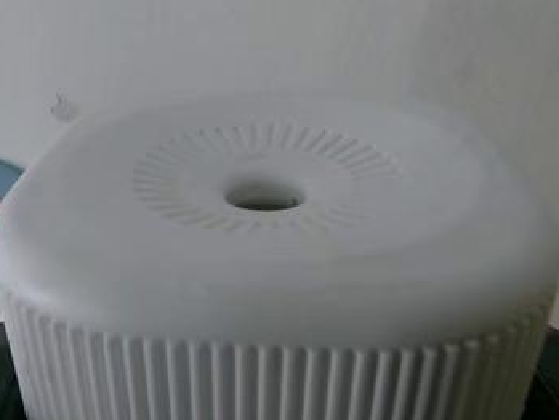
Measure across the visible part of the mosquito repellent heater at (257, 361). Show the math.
True size: about 5.2 cm
Edge pixels: (20, 388), (545, 330)
Apparent size = sqrt((545 - 20)^2 + (388 - 330)^2) = 528 px
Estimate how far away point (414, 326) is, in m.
0.054
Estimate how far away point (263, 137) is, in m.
0.077
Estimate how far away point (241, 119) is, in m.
0.080
